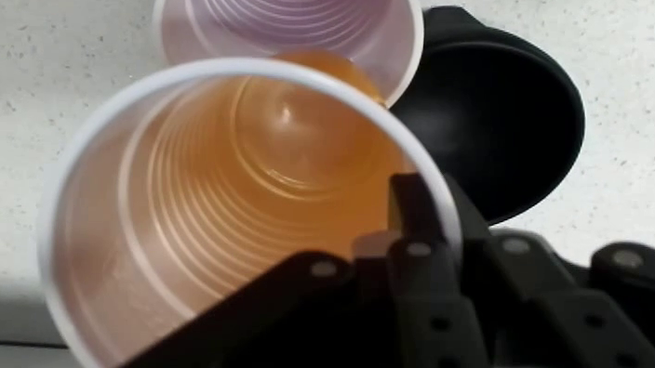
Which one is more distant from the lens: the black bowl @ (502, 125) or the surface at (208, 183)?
The black bowl @ (502, 125) is deeper.

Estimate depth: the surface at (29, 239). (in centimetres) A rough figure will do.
Around 48 centimetres.

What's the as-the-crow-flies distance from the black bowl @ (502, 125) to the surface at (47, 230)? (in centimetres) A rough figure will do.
About 26 centimetres apart.

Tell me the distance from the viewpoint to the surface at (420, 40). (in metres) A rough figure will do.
It's roughly 0.23 metres from the lens.

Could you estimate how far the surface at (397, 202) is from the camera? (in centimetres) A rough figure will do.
It's 15 centimetres away.

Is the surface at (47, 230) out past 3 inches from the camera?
yes

